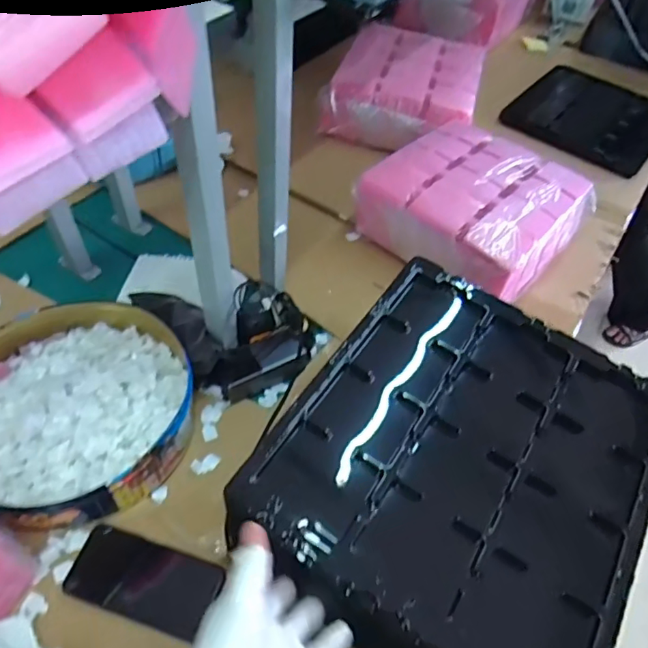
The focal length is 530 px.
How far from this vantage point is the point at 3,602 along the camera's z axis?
563 millimetres

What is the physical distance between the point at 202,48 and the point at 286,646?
0.46 m

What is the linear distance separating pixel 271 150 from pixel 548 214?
1.581ft

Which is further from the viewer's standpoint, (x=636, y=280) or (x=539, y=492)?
(x=636, y=280)

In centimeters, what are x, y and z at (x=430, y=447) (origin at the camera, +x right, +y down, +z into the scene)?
(10.6, 12.3, 52.4)

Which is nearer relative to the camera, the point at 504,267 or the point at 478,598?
the point at 478,598

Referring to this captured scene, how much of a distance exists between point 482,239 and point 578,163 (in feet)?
2.03

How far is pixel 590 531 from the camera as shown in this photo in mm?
489

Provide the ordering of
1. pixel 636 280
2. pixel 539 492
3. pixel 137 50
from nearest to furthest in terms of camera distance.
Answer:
pixel 137 50 < pixel 539 492 < pixel 636 280

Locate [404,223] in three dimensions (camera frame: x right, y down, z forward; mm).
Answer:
(131, -163, 855)

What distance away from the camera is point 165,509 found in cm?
65.5

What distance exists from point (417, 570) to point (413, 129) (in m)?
0.87

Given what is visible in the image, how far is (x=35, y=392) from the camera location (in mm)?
699

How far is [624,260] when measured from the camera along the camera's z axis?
1.69 meters

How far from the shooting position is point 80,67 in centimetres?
36.9

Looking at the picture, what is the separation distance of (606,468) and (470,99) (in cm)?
79.4

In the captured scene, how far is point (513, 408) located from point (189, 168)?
0.41 metres

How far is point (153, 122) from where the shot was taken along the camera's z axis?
409 mm

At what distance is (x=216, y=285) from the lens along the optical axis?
2.068 ft

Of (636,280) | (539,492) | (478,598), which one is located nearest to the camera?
(478,598)

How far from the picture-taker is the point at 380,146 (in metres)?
1.13

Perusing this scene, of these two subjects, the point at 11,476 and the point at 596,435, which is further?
the point at 11,476

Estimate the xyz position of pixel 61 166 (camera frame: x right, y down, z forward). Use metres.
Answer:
(-0.181, -0.109, 0.366)
